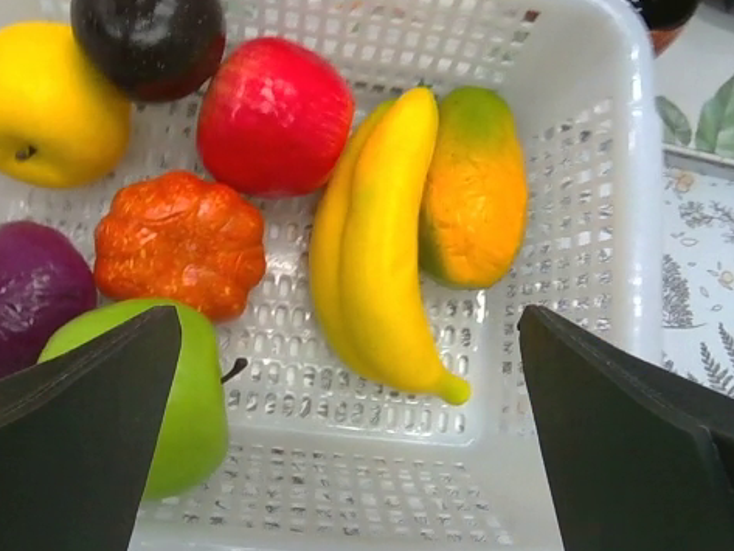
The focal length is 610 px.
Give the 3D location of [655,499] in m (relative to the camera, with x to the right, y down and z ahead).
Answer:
(0.039, 0.030, 0.085)

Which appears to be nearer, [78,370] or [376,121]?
[78,370]

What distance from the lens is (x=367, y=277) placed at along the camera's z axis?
0.923ft

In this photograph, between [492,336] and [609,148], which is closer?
[609,148]

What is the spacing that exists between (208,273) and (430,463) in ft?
0.508

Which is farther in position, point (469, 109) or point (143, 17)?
point (469, 109)

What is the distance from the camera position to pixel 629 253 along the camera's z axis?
27.1 cm

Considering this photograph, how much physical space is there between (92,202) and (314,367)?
0.502ft

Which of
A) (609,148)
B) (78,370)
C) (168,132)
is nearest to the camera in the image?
(78,370)

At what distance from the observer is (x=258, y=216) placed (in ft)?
0.971

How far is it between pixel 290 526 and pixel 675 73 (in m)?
0.359

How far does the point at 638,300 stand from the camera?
265mm

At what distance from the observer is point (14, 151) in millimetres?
275

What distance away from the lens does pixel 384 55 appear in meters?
0.320

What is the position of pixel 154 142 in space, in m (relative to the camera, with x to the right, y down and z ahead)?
(-0.121, -0.076, 0.341)

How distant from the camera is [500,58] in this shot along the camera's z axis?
31.3cm

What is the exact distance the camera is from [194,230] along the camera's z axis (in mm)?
278

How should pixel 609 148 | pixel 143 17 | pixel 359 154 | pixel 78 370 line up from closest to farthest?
1. pixel 78 370
2. pixel 143 17
3. pixel 609 148
4. pixel 359 154

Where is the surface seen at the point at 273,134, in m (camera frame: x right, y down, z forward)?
(-0.043, -0.065, 0.278)

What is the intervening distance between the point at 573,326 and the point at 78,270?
23.0 centimetres

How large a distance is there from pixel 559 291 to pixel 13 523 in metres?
0.272

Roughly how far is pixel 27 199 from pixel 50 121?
0.086 meters

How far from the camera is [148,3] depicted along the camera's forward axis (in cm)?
24.1
